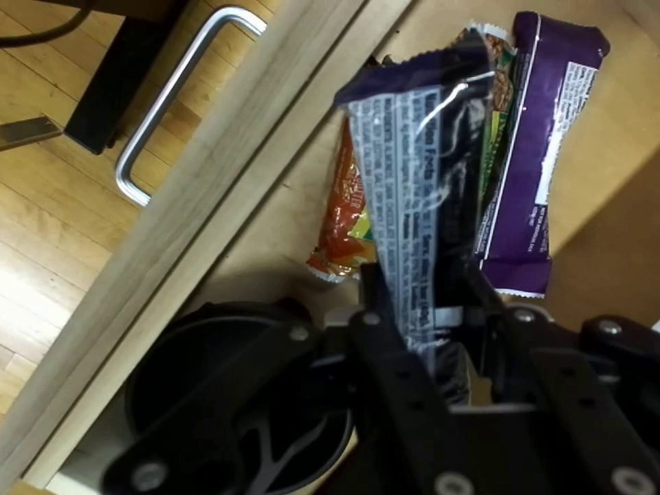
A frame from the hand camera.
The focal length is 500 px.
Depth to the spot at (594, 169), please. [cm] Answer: 28.6
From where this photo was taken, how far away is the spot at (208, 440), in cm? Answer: 8.8
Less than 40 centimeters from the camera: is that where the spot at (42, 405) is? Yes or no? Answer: Yes.
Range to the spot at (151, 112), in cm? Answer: 23.8
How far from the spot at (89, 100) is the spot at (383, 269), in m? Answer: 0.896
